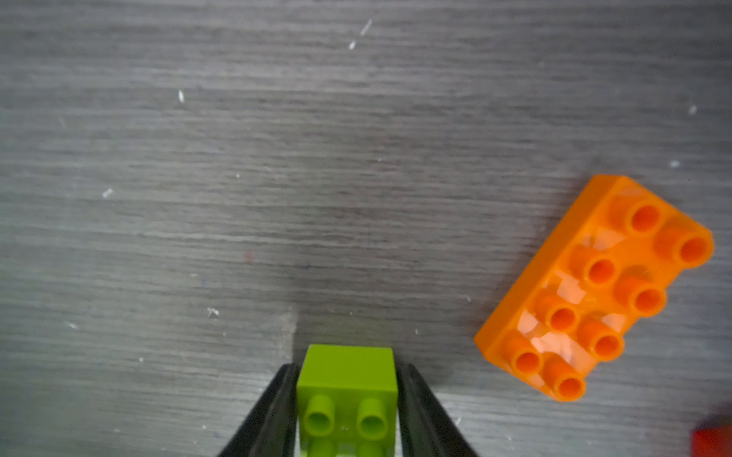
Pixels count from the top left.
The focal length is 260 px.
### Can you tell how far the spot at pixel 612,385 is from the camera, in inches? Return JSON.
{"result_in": 3.6}

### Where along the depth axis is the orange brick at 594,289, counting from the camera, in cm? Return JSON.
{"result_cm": 7.6}

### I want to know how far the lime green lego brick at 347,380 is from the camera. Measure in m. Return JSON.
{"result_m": 0.081}

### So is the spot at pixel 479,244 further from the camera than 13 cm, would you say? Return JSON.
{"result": false}

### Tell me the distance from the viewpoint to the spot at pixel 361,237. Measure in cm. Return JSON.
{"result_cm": 8.7}

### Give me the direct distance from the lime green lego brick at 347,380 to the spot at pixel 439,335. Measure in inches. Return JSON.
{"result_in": 1.4}

